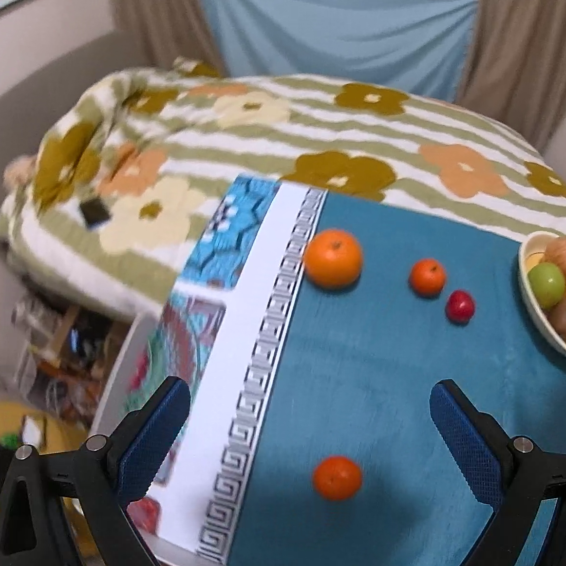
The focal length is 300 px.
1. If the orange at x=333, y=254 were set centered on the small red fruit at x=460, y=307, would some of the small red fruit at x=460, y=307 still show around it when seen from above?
no
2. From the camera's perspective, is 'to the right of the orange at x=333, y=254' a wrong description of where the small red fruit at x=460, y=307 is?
no
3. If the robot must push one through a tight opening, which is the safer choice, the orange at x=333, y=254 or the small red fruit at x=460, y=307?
the small red fruit
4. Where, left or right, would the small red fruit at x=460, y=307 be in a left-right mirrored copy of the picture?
left
